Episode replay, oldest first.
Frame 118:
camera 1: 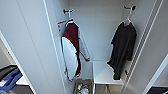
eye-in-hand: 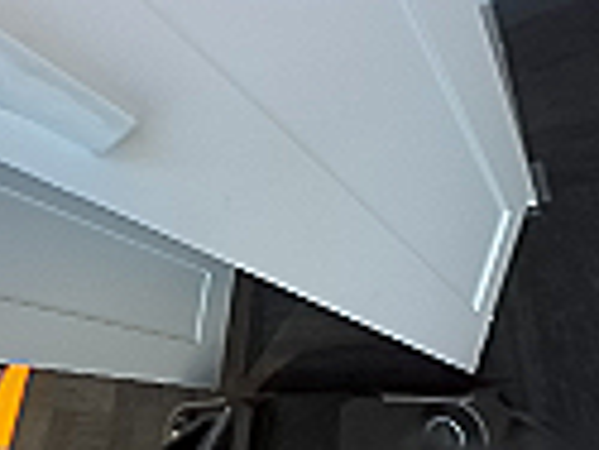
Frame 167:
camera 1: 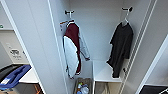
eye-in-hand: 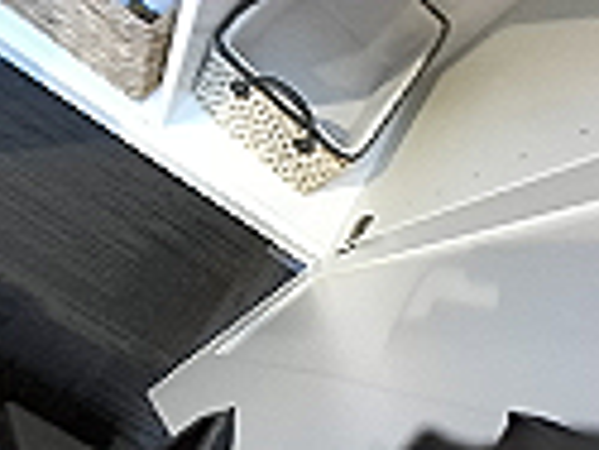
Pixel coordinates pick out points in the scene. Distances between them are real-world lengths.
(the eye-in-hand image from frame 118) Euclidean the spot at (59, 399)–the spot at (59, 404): 17 millimetres
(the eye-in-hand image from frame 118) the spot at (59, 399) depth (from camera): 1507 millimetres
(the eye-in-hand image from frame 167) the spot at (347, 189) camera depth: 796 millimetres
